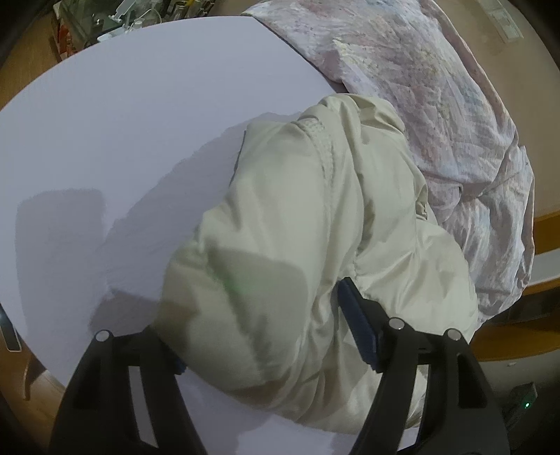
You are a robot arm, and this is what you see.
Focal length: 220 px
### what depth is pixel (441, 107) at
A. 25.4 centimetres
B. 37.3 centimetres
A

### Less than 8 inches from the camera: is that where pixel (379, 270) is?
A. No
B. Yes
B

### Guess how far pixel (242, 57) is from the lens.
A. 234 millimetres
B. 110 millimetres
A

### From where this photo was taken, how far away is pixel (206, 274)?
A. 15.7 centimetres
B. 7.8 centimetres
B

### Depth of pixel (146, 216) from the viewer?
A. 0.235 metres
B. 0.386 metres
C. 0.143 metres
C

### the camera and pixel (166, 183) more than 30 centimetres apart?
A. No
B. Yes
A

